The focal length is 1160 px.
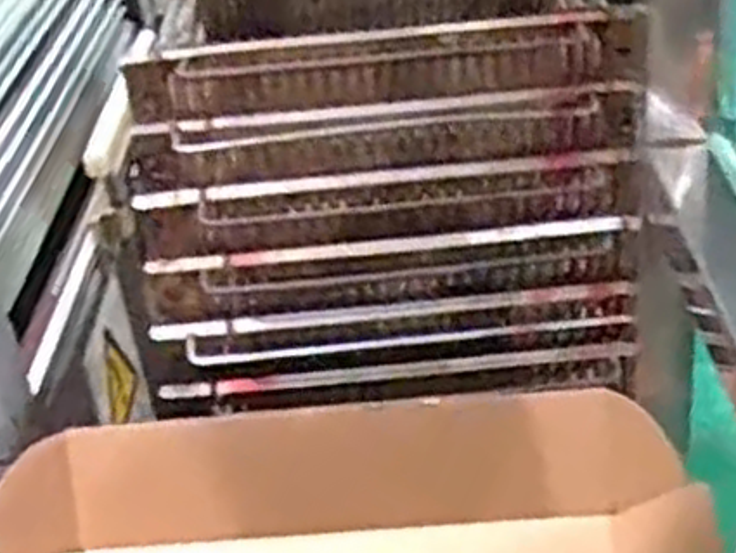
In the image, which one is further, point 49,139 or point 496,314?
point 49,139

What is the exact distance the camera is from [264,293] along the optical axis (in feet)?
3.190

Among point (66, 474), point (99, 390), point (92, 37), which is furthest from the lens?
point (92, 37)

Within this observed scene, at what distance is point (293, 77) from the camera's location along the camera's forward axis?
964 millimetres

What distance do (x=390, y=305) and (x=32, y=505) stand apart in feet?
1.105

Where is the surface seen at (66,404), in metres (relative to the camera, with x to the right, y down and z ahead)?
(-0.259, 0.110, 1.014)

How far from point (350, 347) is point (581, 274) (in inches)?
7.86

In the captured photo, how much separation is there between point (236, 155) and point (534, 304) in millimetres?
275

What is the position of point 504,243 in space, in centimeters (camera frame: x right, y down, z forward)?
(11.4, -2.7, 96.2)

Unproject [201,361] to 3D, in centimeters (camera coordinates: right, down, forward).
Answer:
(-13.0, 6.7, 92.1)

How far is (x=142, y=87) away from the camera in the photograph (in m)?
0.963

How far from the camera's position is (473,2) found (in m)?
1.320

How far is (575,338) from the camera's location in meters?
0.966

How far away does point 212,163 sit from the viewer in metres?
0.956

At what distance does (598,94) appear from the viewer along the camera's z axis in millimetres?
931

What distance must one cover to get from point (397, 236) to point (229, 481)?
0.281 m

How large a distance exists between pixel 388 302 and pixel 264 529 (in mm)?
252

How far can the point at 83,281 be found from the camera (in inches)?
43.23

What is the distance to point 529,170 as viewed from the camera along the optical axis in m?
0.952

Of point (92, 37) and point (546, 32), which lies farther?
point (92, 37)

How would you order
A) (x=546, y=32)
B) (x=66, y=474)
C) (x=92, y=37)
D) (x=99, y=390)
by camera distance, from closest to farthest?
(x=66, y=474) < (x=546, y=32) < (x=99, y=390) < (x=92, y=37)

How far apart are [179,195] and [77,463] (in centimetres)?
27.3

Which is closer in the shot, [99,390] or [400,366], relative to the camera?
[400,366]
